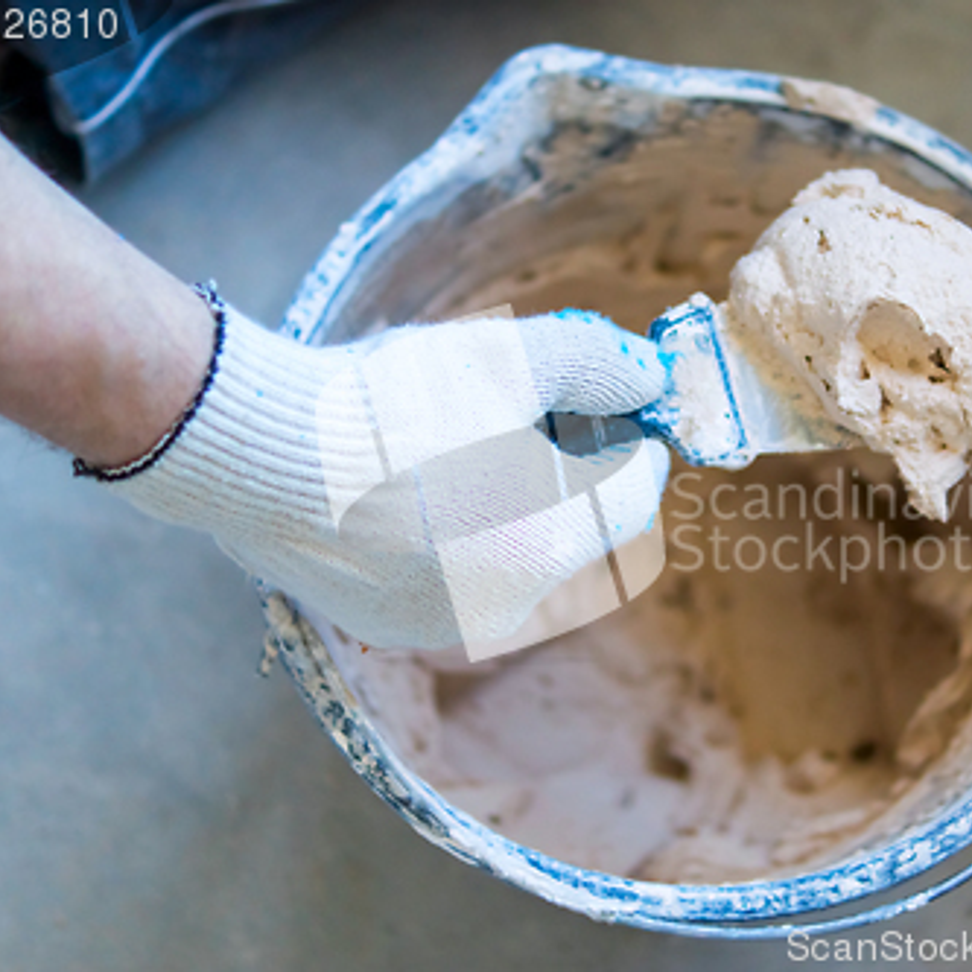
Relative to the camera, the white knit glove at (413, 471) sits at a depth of 413 millimetres.
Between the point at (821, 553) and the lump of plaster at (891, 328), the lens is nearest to the lump of plaster at (891, 328).
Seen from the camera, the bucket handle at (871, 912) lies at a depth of 423 millimetres.
